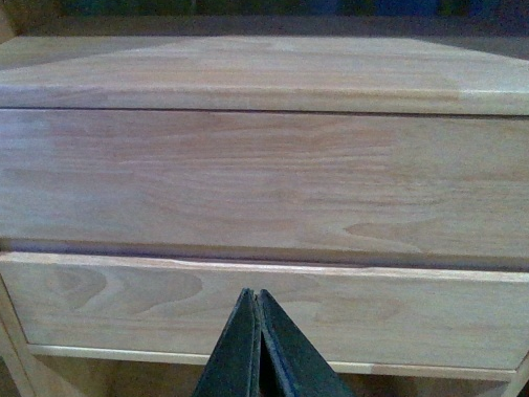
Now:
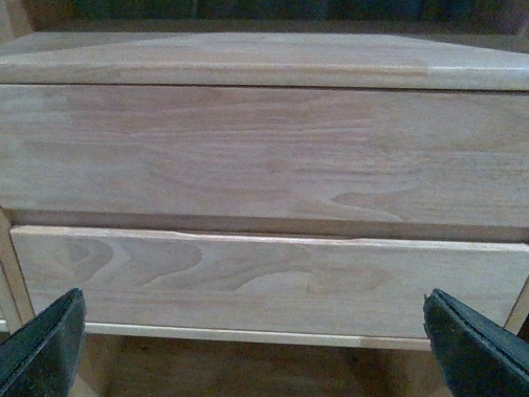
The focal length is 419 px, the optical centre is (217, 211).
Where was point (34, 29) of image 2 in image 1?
[15, 33]
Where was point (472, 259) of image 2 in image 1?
[496, 289]
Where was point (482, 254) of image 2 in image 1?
[507, 284]
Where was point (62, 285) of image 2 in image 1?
[54, 312]
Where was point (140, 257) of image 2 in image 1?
[136, 285]
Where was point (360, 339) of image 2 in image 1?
[371, 366]
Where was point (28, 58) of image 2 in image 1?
[4, 77]
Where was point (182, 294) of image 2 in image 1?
[182, 322]
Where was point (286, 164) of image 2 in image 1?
[294, 194]
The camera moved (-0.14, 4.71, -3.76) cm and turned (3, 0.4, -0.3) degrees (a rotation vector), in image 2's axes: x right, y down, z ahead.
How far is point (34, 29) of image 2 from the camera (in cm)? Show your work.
Match in image 1: (15, 33)
Lens distortion: small
Corrected for the turn = (15, 33) rotated by (-3, -0.4, 0.3) degrees = (16, 57)
Parallax in y = 57 - 29 = 28 px
Pixels from centre = 57 - 211 = -154 px
Depth = (focal length * move down - pixels from centre * move ahead) / parallax = (419 * 4.71 - (-154) * (-3.76)) / 28 = (1973.49 - 579.04) / 28 = 1394.45 / 28 = 49.8 cm
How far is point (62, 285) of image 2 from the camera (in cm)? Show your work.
Match in image 1: (54, 312)
Lens distortion: small
Corrected for the turn = (54, 312) rotated by (-3, -0.4, 0.3) degrees = (48, 335)
Parallax in y = 335 - 285 = 50 px
Pixels from centre = 335 - 211 = 124 px
Depth = (focal length * move down - pixels from centre * move ahead) / parallax = (419 * 4.71 - 124 * (-3.76)) / 50 = (1973.49 - (-466.24)) / 50 = 2439.73 / 50 = 48.8 cm
